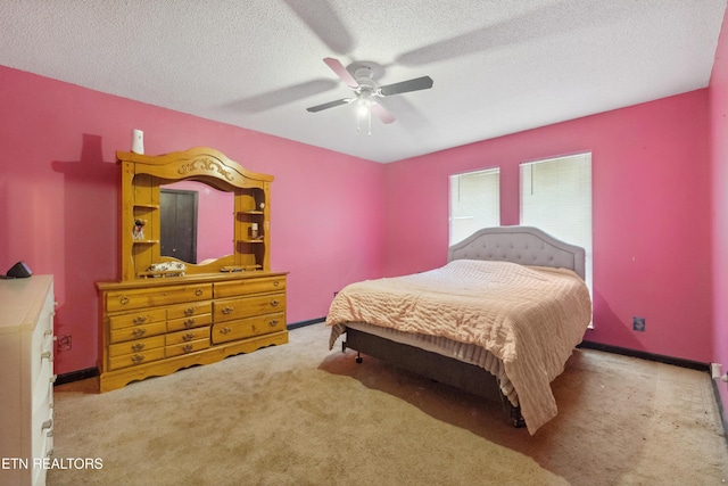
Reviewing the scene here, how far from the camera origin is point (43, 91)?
2510 millimetres

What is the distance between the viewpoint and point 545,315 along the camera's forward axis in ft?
6.80

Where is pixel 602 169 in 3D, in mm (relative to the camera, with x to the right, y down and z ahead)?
(2554, -792, 3289)

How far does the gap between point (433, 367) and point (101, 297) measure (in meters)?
2.64

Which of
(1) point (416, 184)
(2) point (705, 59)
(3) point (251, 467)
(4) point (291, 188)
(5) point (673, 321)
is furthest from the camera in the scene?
(1) point (416, 184)

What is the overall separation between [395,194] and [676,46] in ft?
11.9

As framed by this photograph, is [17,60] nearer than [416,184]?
Yes

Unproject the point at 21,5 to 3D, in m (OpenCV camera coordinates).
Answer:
(-1.96, -1.36, 1.75)

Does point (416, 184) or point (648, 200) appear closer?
point (648, 200)

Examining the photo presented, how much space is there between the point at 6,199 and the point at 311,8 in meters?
2.74

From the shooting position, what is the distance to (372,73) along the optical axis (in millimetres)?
2352

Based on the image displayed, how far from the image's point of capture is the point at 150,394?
2.35 meters

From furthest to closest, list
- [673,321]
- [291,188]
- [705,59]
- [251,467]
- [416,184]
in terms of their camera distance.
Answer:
1. [416,184]
2. [291,188]
3. [673,321]
4. [705,59]
5. [251,467]

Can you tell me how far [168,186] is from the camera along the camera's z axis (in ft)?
9.99

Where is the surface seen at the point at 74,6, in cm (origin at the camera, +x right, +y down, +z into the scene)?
(-167, -136, 177)

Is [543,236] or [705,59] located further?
[543,236]

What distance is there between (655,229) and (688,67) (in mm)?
1401

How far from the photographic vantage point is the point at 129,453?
170 centimetres

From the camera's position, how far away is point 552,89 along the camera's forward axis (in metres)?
2.75

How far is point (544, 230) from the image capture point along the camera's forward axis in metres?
3.68

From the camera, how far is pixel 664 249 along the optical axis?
2.95 metres

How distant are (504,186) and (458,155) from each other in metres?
0.84

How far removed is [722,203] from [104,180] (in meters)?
4.84
